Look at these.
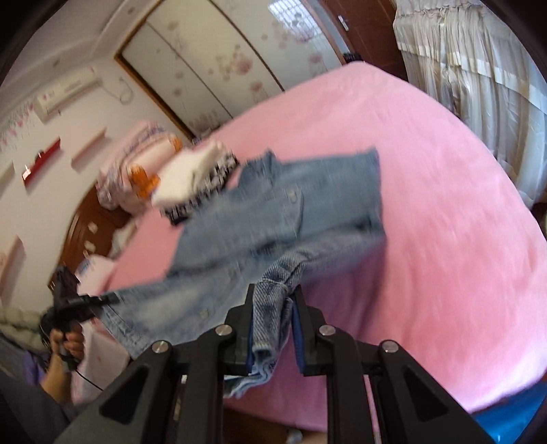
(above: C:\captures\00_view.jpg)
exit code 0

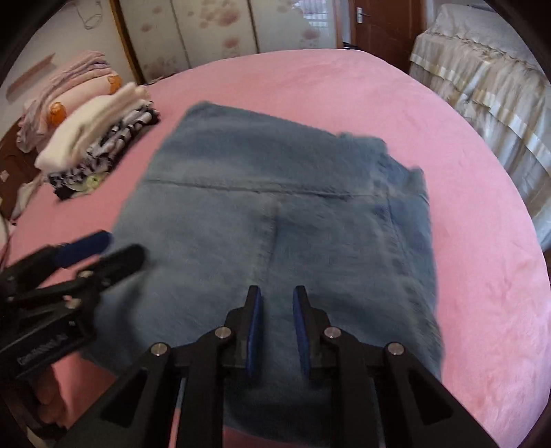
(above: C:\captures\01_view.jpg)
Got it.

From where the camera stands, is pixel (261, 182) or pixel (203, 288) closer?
Pixel (203, 288).
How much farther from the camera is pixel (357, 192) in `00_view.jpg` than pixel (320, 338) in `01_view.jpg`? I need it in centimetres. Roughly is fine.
26 centimetres.
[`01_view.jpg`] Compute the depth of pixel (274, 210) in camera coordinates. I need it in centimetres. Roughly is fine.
Around 16 centimetres.
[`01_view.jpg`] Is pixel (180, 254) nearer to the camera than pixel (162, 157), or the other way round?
Pixel (180, 254).
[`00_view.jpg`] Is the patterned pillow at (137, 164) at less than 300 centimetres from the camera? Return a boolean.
True
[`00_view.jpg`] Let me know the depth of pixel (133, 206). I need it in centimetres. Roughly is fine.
Around 141 centimetres.
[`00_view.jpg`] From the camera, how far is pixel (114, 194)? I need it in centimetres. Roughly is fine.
Around 117 centimetres.
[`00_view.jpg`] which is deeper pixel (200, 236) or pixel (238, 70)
Pixel (238, 70).
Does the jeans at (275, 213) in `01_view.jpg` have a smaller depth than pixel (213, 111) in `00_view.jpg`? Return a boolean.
True
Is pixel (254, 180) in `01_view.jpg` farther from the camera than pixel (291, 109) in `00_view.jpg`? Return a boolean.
False
